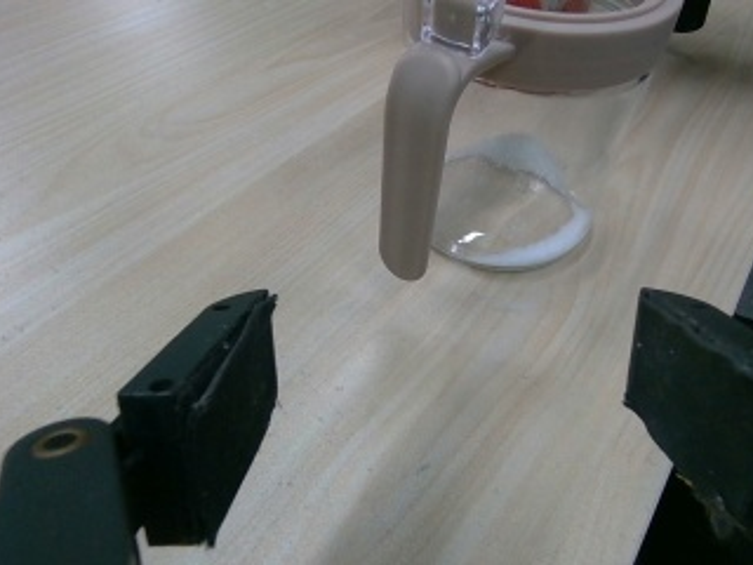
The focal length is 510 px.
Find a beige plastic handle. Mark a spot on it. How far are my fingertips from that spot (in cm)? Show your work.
Where the fingertips would meet: pixel (457, 316), depth ≈ 11.4 cm
Beige plastic handle: pixel (436, 69), depth ≈ 12.3 cm
Forward = object depth - fingertip depth = 12.3 - 11.4 = 0.9 cm
Right of the fingertips ≈ -0.4 cm
Down from the fingertips ≈ -5.9 cm
Total distance = sqrt(forward^2 + right^2 + down^2) = sqrt(0.9^2 + (-0.4)^2 + (-5.9)^2) = 6.0 cm
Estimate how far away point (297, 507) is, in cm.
14.2
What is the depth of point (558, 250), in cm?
20.3
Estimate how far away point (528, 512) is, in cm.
14.4
